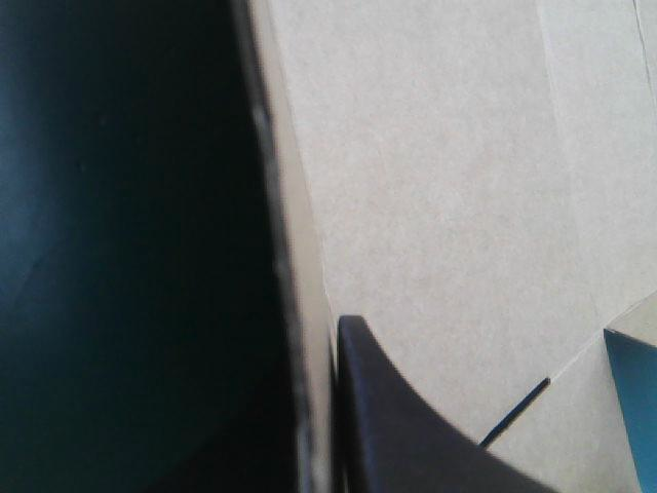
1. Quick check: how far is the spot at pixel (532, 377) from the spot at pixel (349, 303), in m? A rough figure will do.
0.11 metres
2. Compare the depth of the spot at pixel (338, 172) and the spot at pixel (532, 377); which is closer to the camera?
the spot at pixel (338, 172)
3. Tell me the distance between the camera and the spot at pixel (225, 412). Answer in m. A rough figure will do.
0.14 metres
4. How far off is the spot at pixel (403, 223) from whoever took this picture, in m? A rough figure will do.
0.21 metres
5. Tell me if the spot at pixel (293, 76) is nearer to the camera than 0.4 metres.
yes
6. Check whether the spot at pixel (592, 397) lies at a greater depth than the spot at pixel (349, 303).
yes
